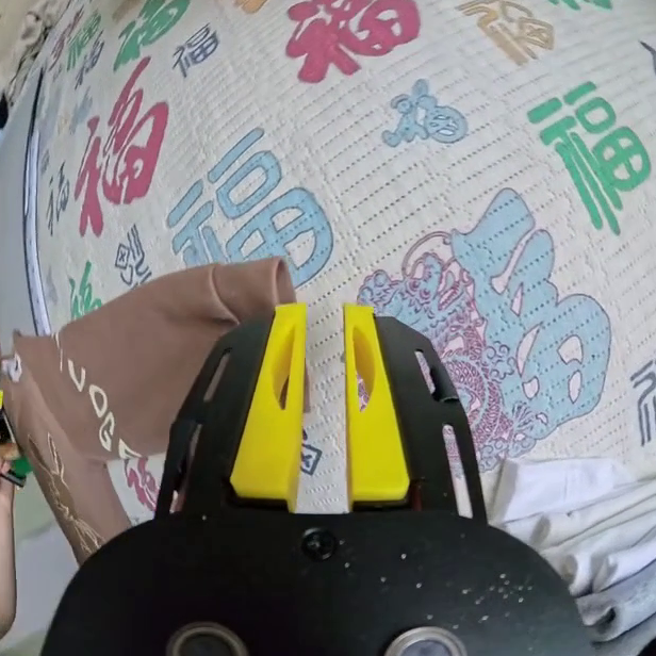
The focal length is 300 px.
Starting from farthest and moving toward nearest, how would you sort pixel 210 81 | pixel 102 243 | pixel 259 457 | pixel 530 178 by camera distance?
pixel 102 243, pixel 210 81, pixel 530 178, pixel 259 457

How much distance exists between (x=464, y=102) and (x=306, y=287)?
16.3 centimetres

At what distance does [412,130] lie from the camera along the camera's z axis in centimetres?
15.9

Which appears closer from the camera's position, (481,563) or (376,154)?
(481,563)

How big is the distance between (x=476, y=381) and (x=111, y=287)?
1.129 ft

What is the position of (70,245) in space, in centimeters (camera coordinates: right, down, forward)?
(-33.9, -10.5, 29.6)

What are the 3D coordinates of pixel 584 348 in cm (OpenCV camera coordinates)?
(15.9, 1.5, 14.5)

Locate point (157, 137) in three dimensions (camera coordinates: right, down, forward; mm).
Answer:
(-165, -181, 223)

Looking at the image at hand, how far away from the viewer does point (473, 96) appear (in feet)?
0.47

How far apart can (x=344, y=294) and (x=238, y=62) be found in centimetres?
22.4

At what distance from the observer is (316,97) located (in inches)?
6.87

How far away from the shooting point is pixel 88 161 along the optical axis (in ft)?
0.88

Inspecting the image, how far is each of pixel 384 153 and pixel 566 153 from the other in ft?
0.39

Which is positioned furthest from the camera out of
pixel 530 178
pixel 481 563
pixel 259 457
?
pixel 530 178

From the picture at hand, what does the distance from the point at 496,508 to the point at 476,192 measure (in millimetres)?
205

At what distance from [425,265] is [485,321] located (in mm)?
49

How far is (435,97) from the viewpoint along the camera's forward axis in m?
0.15

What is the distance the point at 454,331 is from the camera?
170mm

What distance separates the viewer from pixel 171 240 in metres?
0.23

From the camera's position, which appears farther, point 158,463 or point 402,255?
point 158,463

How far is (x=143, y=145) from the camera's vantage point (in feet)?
0.76

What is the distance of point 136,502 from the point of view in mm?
324

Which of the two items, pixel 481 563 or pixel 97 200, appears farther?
pixel 97 200
